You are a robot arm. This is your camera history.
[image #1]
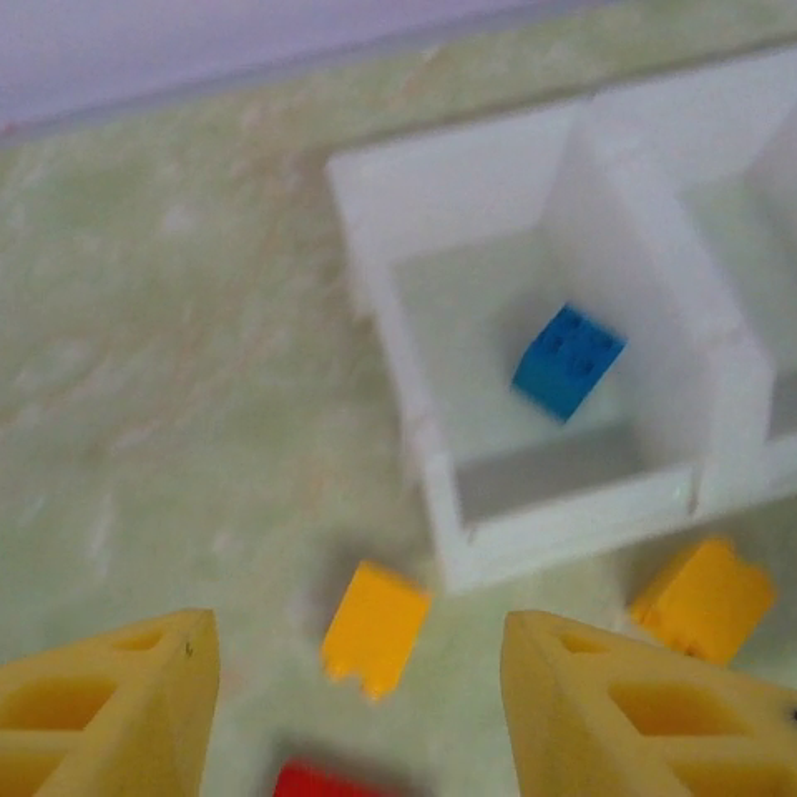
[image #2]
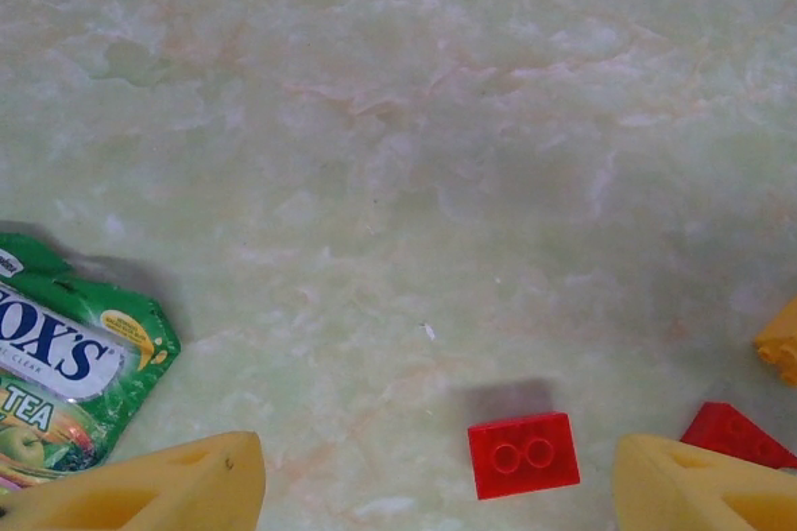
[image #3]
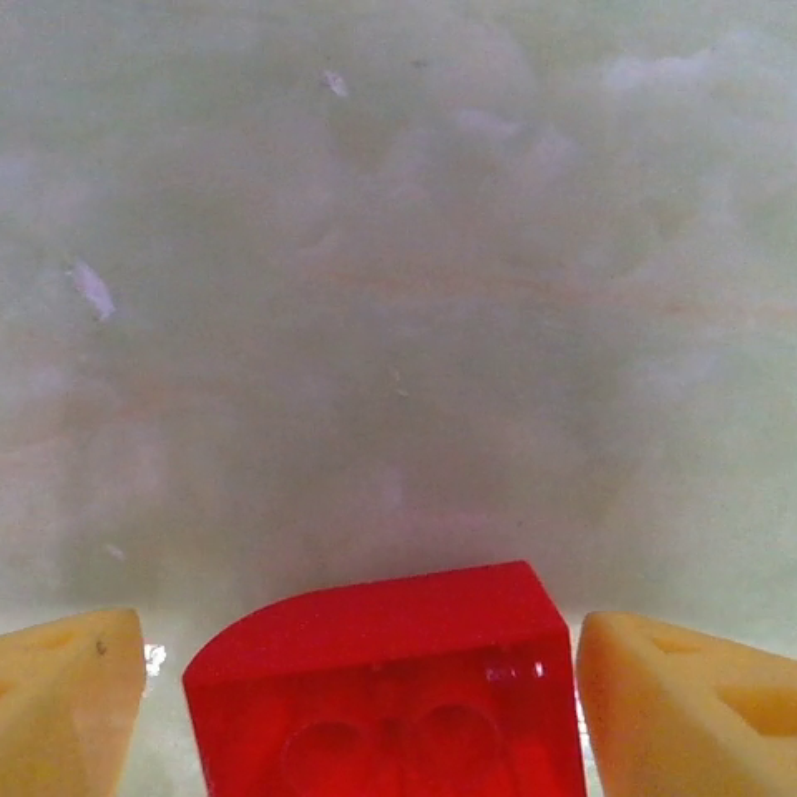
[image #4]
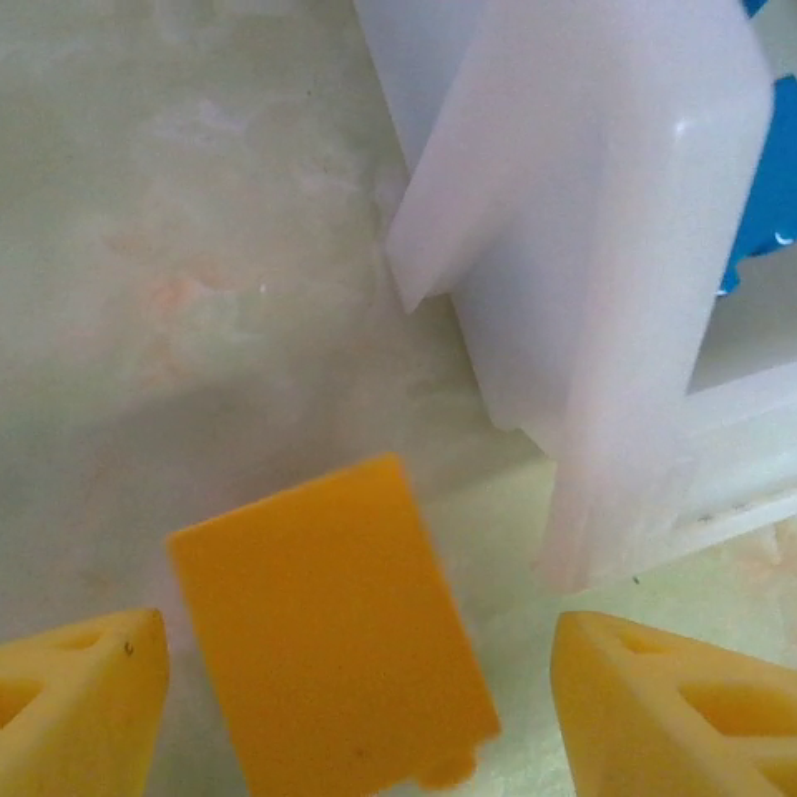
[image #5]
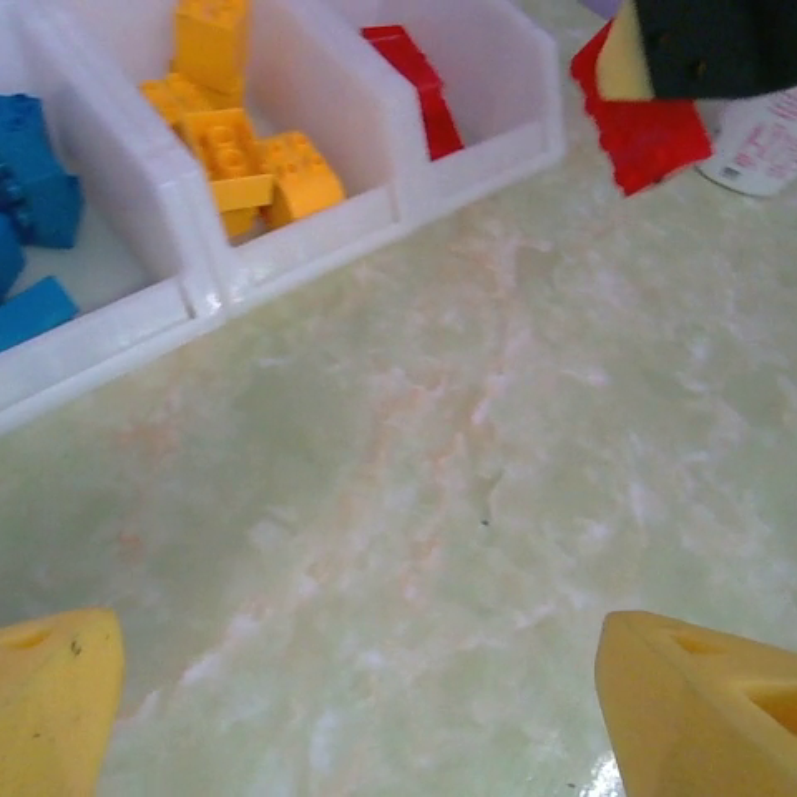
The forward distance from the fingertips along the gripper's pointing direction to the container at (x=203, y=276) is 20.4 cm.
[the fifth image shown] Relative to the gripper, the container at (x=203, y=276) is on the left.
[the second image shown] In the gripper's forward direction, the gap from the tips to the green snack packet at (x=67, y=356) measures 12.2 cm.
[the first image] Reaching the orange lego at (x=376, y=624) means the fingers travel 0.6 cm right, 12.5 cm down and 10.7 cm forward.
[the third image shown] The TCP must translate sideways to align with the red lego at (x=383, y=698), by 0.3 cm right.
